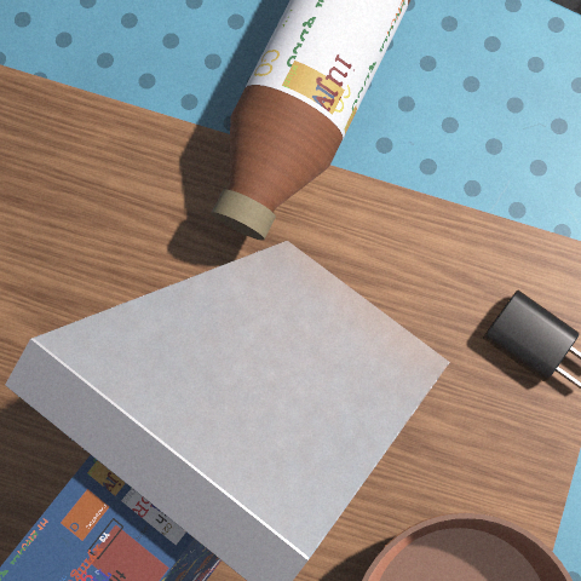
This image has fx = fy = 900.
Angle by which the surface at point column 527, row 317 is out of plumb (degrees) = 90
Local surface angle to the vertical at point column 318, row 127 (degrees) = 47
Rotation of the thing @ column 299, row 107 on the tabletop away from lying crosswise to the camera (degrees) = 64
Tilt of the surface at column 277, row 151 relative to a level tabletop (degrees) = 30
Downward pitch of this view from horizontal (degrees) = 78
